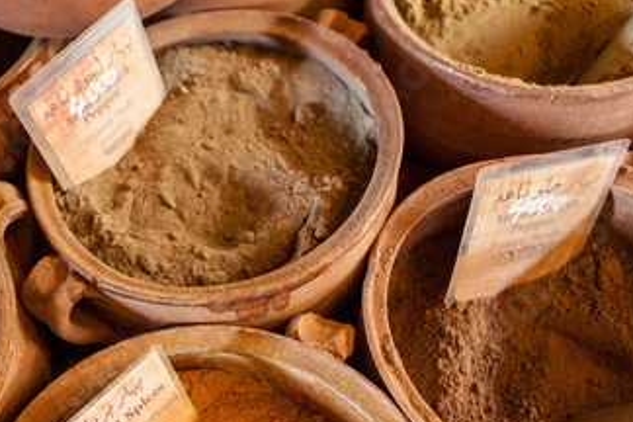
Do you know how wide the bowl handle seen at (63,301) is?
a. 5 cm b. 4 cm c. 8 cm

b

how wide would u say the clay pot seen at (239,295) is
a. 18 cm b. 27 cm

b

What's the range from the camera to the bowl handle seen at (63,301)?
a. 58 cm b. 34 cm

a

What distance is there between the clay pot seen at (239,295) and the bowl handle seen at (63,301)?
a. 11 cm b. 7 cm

a

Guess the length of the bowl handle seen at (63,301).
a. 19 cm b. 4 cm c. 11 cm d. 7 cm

d

